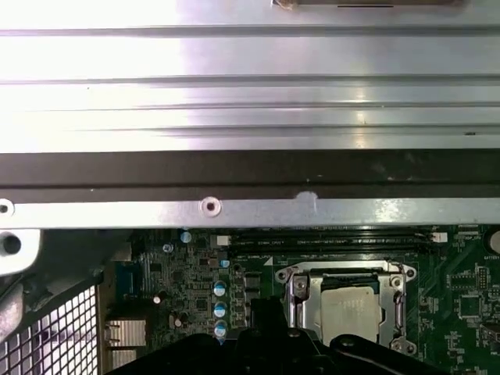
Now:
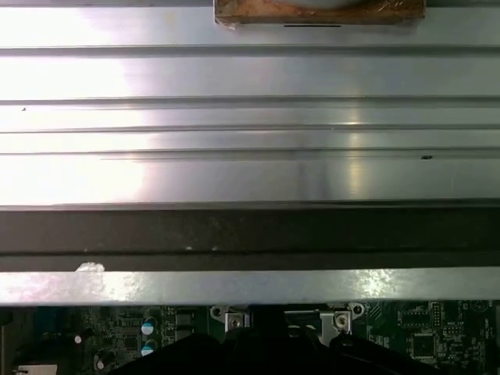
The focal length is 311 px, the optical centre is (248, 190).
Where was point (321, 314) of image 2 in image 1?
[379, 276]
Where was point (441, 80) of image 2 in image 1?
[488, 58]
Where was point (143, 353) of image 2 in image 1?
[216, 313]
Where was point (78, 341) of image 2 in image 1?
[157, 301]
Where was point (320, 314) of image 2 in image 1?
[378, 276]
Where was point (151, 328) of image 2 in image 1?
[222, 290]
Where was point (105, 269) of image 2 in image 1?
[318, 197]
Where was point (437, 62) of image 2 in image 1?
[484, 40]
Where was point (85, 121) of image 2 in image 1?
[147, 99]
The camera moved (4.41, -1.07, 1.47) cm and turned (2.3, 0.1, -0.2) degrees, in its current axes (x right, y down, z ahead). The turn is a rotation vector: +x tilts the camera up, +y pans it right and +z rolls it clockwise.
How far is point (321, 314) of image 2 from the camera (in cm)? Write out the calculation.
In image 1: (379, 276)
Lens distortion: small
Corrected for the turn = (379, 276) rotated by (-2.3, -0.1, 0.2) degrees = (380, 290)
Shift in x = 380 - 321 = 59 px
Pixels from centre = 380 - 248 = 132 px
Depth = (focal length * move right - pixels from centre * move ahead) / shift = (311 * 4.41 - 132 * 1.47) / 59 = (1371.51 - 194.04) / 59 = 1177.47 / 59 = 20.0 cm
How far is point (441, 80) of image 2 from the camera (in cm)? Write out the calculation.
In image 1: (488, 58)
Lens distortion: small
Corrected for the turn = (488, 58) rotated by (-2.3, -0.1, 0.2) degrees = (484, 73)
Shift in x = 484 - 441 = 43 px
Pixels from centre = 484 - 248 = 236 px
Depth = (focal length * move right - pixels from centre * move ahead) / shift = (311 * 4.41 - 236 * 1.47) / 43 = (1371.51 - 346.92) / 43 = 1024.59 / 43 = 23.8 cm
